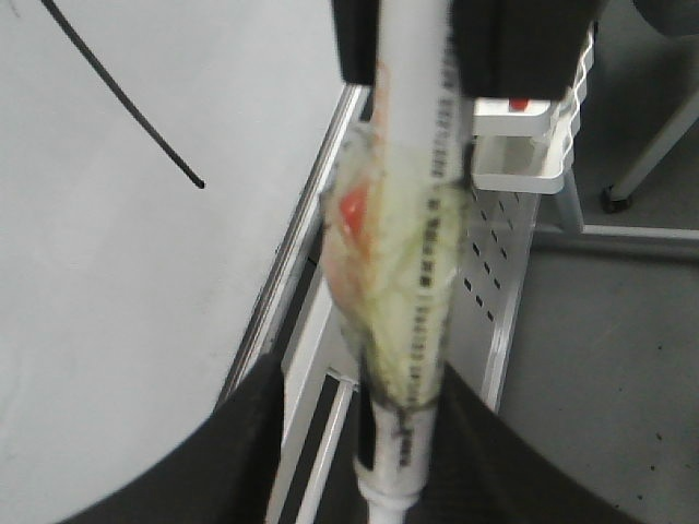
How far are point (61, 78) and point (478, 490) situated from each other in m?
0.173

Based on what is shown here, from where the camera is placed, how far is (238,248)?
24.8 centimetres

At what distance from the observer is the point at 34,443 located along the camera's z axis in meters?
0.176

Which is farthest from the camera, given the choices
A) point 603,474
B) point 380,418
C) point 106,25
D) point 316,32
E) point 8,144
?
point 603,474

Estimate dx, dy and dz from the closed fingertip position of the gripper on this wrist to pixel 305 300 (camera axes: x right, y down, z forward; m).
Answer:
(-0.025, 0.001, 0.185)

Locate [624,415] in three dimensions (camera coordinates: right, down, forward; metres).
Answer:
(0.453, 0.290, 0.900)

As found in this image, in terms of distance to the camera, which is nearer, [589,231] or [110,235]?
[110,235]

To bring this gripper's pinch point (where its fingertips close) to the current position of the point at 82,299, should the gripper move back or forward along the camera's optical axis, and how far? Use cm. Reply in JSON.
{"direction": "forward", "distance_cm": 7.1}

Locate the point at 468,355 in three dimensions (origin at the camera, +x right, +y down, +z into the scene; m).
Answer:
(0.120, 0.117, 0.551)

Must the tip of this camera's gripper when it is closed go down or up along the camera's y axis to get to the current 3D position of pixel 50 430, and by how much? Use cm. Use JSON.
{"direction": "down", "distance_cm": 3.0}

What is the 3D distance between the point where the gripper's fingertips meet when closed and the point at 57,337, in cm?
11.6

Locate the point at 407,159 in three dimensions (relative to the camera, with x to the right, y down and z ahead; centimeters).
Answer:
(0.8, -1.2, 7.8)

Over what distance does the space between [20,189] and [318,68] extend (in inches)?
6.62

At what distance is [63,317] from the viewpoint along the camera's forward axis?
7.16 inches

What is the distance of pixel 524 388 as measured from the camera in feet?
3.251

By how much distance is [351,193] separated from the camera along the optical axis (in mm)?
86

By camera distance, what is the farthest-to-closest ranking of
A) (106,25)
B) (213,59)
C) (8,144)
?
(213,59) > (106,25) > (8,144)

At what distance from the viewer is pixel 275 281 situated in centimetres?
26.9

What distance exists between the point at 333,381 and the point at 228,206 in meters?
0.138

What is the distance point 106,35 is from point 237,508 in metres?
0.165

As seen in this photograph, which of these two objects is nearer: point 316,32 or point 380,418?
point 380,418

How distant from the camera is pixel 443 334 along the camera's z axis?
8.8 centimetres

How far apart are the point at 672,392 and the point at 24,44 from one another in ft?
3.295

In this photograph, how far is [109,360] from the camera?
0.645 feet

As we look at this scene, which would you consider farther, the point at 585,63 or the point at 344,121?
the point at 585,63

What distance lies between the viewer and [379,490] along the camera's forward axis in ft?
0.318

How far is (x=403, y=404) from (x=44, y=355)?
139mm
